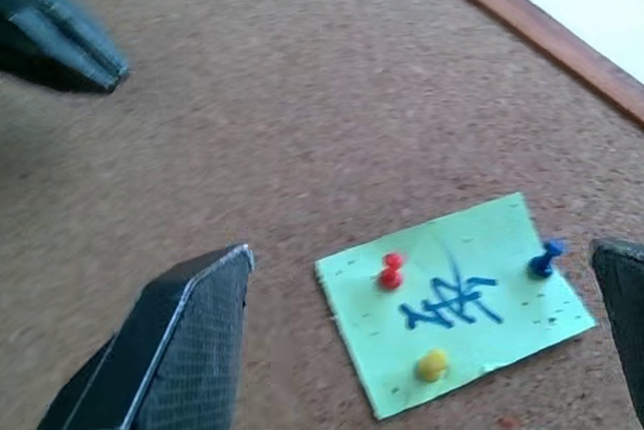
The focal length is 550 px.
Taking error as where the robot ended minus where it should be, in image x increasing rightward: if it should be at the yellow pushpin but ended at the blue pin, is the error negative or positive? positive
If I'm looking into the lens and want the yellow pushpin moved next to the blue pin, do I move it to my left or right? left
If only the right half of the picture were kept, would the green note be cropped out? no
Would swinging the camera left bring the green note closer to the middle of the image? no
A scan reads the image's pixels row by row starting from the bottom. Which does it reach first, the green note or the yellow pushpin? the yellow pushpin
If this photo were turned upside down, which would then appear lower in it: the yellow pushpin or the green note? the green note
